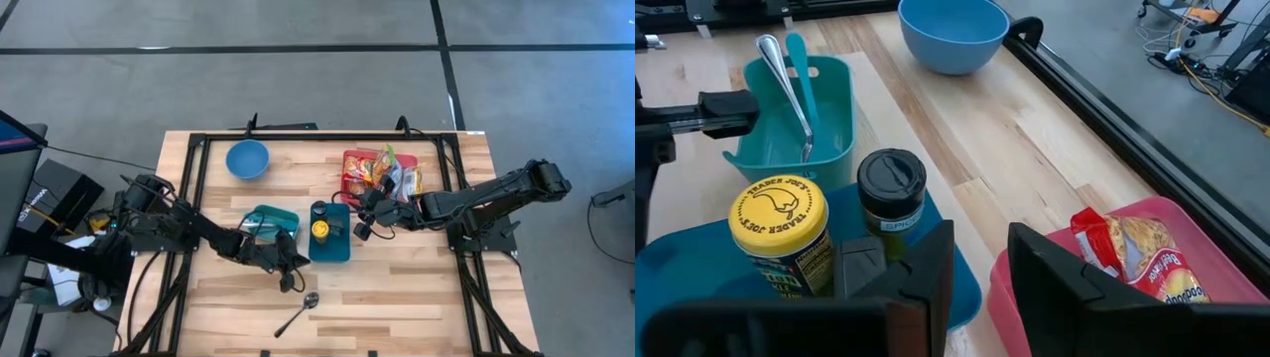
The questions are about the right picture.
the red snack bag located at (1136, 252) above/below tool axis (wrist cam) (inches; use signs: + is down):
2.7
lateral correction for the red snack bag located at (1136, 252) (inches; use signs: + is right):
4.5
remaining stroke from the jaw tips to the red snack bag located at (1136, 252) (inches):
3.6
